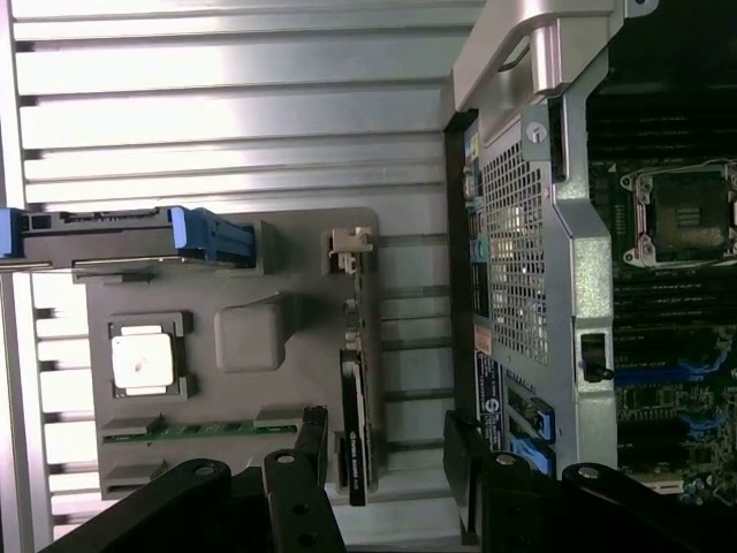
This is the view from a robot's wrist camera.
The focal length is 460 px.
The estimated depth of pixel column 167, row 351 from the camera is 12.6in.
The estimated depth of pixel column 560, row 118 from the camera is 7.7in.
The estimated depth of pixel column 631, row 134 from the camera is 13.0in.
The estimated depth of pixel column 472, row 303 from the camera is 13.0in.
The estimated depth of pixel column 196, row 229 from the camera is 7.3in.
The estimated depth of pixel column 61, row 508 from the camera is 13.7in.
